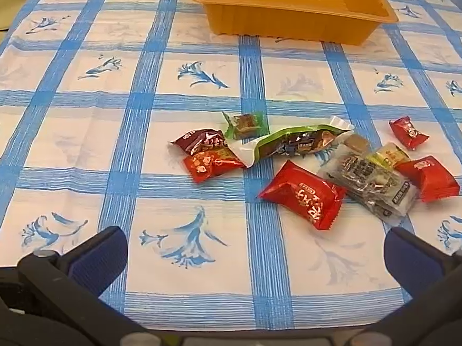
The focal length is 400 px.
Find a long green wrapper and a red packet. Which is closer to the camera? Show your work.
Long green wrapper: pixel (293, 142), depth: about 35.6 cm
Red packet: pixel (302, 194), depth: about 30.8 cm
Comparison: 30.8 < 35.6
Closer to the camera: red packet
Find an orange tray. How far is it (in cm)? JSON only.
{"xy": [293, 26], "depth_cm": 50.7}
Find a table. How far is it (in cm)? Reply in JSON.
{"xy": [66, 139], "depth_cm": 35.6}
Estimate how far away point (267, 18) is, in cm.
49.3
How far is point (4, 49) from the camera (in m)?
0.45
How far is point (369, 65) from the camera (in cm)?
50.9
